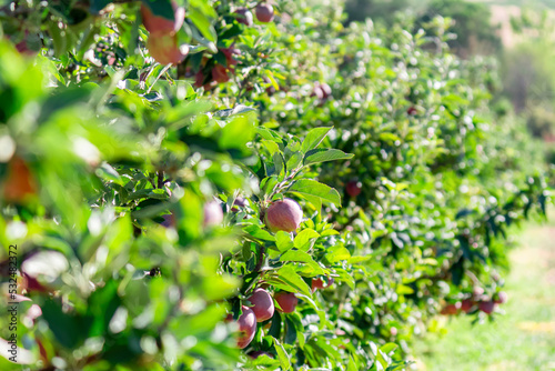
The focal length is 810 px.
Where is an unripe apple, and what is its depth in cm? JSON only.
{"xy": [246, 327], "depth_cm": 150.4}
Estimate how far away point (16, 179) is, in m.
0.96
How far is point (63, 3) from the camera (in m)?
1.26
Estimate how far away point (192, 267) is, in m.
1.05
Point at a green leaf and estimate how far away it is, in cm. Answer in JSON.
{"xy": [315, 190], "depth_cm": 157.3}
